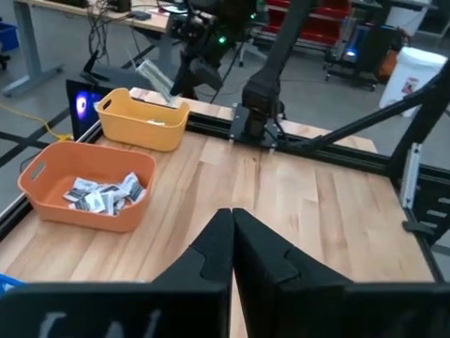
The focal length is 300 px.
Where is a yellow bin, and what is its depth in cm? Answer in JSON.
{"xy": [143, 125], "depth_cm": 66.8}
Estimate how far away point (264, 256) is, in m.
0.070
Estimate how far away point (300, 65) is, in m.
4.063
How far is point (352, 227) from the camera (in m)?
0.607
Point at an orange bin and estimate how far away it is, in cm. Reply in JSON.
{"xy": [70, 160], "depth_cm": 58.1}
